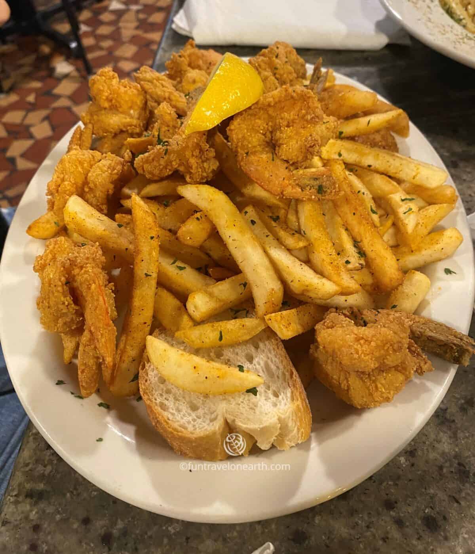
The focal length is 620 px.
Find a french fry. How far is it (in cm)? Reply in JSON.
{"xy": [137, 300], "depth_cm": 32.0}
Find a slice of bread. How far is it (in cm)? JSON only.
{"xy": [230, 411], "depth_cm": 31.0}
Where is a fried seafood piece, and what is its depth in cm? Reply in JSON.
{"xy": [78, 306], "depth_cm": 32.0}
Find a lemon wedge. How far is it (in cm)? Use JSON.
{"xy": [226, 93], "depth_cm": 32.1}
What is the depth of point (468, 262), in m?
0.353
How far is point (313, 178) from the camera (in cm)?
32.6
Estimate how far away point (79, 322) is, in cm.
32.2
